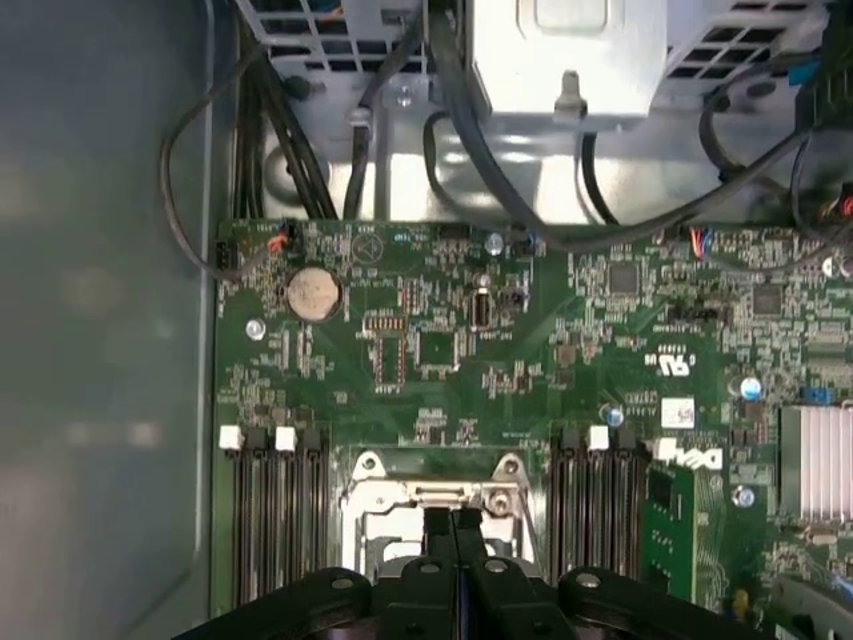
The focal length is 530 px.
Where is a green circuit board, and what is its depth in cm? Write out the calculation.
Location: (443, 350)
Edges: (215, 416), (779, 425)
Span in the image = sqrt((779 - 215)**2 + (425 - 416)**2) = 564 px
Physical span ~ 22.4 cm
Depth = focal length * physical span / span in the image = 530 * 22.4 / 564 = 21.0 cm
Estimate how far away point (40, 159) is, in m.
0.114
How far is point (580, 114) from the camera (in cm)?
13.2
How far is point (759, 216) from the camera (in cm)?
22.4
